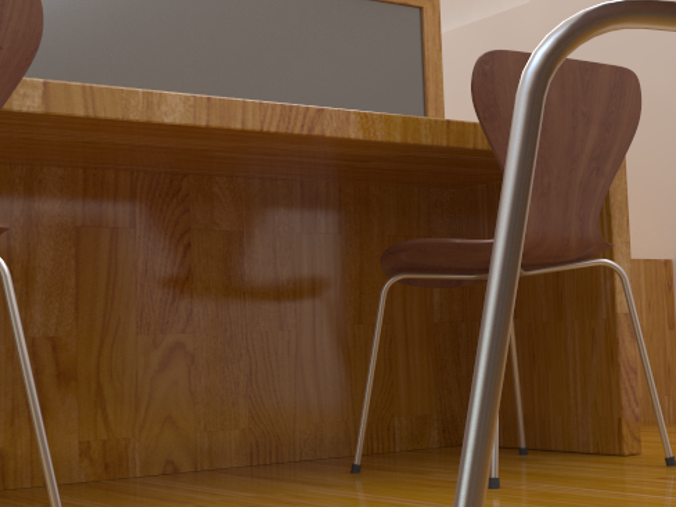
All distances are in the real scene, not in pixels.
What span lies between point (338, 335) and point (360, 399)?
141mm

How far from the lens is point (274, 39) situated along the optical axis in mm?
2521

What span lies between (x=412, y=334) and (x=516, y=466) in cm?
49

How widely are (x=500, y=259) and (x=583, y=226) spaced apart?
1.63 m

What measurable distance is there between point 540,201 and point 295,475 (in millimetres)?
639

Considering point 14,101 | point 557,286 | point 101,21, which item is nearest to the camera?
point 14,101

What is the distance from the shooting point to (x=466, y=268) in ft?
7.07

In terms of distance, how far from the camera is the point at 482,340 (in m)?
0.49

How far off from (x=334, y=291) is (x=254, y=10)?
0.60 metres

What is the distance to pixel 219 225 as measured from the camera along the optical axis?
92.8 inches

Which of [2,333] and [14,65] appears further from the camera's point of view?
[2,333]

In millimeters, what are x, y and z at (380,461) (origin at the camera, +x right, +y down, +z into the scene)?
(81, 399, 2354)

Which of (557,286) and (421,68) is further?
(421,68)

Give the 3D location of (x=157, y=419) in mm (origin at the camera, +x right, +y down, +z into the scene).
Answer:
(-332, 304, 2246)

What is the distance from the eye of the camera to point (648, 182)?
3.24 metres

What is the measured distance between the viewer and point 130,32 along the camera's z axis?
2.33 metres

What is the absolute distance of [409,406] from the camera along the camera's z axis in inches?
102

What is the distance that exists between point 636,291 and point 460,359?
64cm

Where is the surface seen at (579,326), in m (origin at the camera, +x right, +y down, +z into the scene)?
(0.47, 0.14, 2.40)

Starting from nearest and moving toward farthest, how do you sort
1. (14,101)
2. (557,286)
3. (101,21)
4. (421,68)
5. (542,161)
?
(14,101)
(542,161)
(101,21)
(557,286)
(421,68)

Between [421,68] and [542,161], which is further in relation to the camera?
[421,68]

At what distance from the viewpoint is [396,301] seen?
2593mm

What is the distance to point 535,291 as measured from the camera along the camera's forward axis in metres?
2.50
